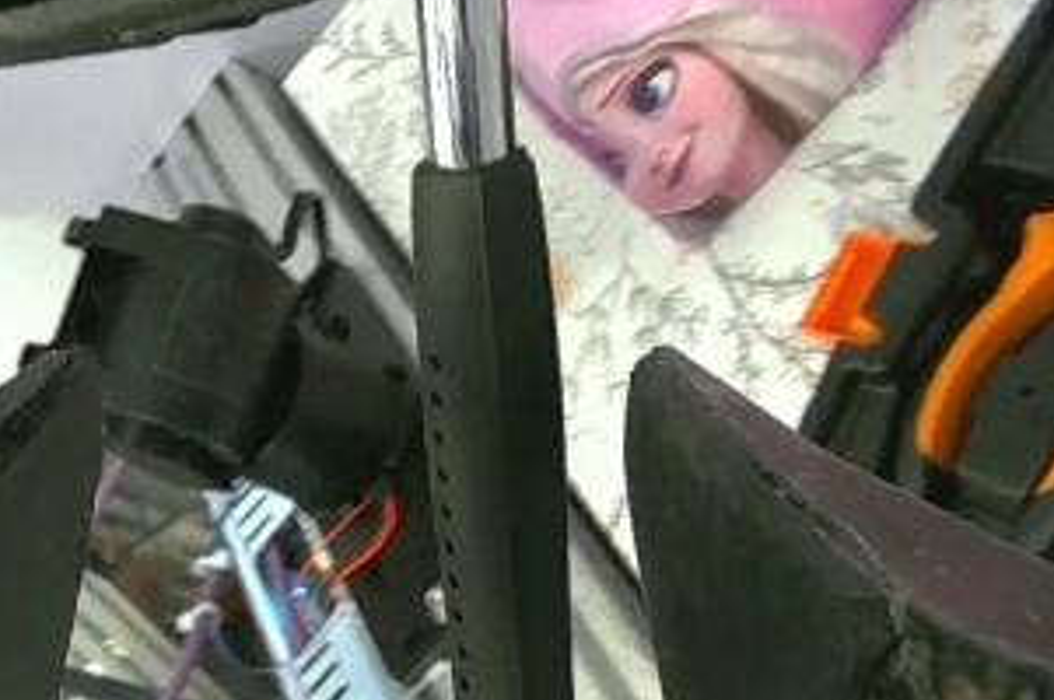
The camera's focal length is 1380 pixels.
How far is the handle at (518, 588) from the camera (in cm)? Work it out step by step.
True size ≈ 1.4 cm
Opposite edges: (447, 593), (566, 585)
Size in pixels = √((566 - 447)² + (593 - 585)²) = 119 px
Distance = focal length · true size / size in pixels = 1380 · 1.4 / 119 = 16.2 cm
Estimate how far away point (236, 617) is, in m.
0.57
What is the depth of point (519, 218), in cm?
15.0
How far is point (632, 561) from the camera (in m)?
0.44
